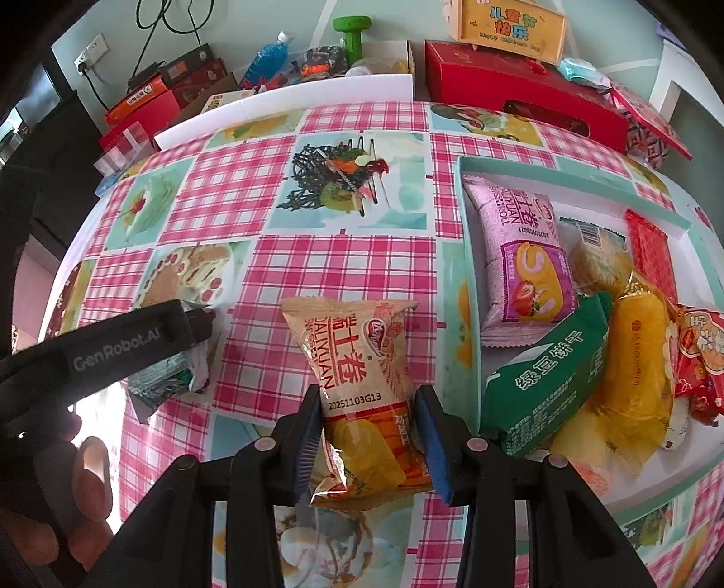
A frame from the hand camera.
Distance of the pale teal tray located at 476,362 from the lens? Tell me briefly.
In camera coordinates, the pale teal tray located at 476,362 has a depth of 11.4 centimeters.
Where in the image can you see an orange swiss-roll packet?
357,362
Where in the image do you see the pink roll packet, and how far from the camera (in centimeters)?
520,262, 12.0 centimeters
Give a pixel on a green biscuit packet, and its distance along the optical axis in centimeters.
548,375, 8.9 centimeters
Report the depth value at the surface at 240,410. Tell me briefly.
Relative to the camera, the surface at 240,410 sits at a depth of 14.2 centimeters.
